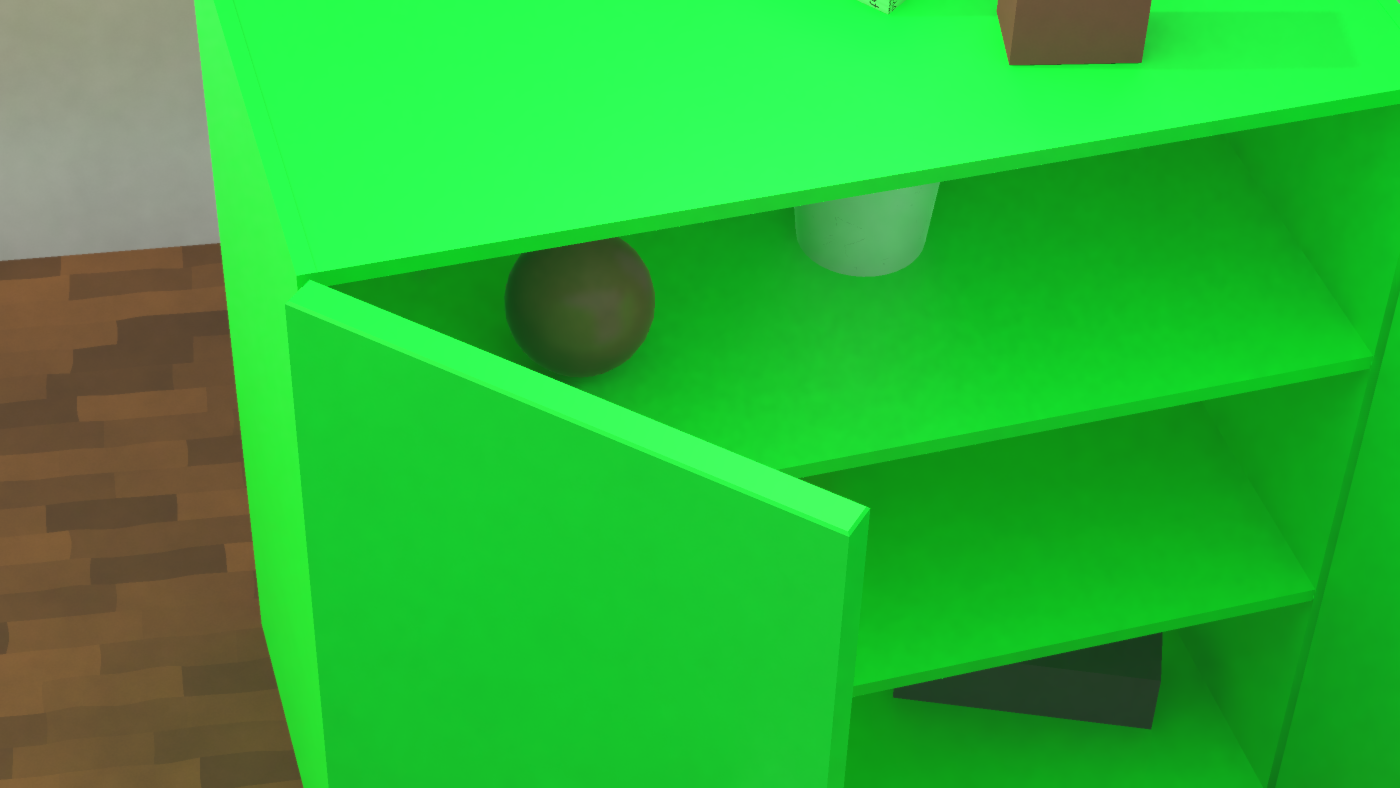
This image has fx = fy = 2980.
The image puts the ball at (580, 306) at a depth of 1090 mm.
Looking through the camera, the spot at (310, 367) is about 972 mm away.
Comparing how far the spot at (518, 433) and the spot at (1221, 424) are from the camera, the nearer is the spot at (518, 433).
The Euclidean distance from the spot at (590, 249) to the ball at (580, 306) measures 23 mm.
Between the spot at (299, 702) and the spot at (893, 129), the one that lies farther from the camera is the spot at (299, 702).
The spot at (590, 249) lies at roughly 1098 mm from the camera.
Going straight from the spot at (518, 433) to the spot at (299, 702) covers 364 mm.
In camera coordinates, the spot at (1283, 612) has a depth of 1278 mm.
